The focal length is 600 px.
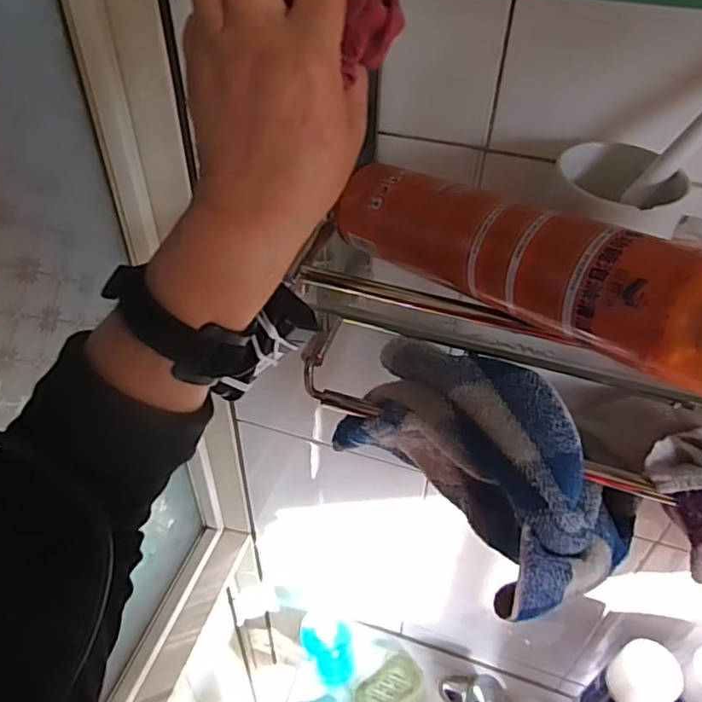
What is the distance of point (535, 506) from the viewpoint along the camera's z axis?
1.340 ft

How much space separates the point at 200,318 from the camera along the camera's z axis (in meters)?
0.28

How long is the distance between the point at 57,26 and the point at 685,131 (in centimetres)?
43.0

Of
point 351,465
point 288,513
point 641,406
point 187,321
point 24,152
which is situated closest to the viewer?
point 187,321

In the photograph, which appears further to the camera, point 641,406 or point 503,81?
point 641,406

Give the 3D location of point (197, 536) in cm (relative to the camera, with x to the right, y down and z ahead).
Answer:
(-22.0, 26.3, 87.8)

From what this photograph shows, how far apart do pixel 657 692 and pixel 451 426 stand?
466 mm

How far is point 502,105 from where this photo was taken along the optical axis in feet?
1.33

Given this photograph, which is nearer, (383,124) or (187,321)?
(187,321)

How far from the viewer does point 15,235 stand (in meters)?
0.44

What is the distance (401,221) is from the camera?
380 mm

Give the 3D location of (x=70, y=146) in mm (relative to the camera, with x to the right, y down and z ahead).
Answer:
(-221, -163, 468)

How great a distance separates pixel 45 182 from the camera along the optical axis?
1.497 feet

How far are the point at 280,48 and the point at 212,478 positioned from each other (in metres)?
0.67

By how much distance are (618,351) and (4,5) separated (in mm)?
436

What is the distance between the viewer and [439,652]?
959 mm

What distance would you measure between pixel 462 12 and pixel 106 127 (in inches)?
11.48

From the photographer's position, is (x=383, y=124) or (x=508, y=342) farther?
(x=383, y=124)

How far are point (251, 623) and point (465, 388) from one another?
2.881 ft

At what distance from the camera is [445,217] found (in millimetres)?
359

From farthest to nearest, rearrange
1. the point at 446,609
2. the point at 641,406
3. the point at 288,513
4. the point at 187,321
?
the point at 288,513
the point at 446,609
the point at 641,406
the point at 187,321

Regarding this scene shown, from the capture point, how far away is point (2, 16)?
15.26 inches

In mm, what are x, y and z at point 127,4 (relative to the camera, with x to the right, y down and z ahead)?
(-161, -251, 424)
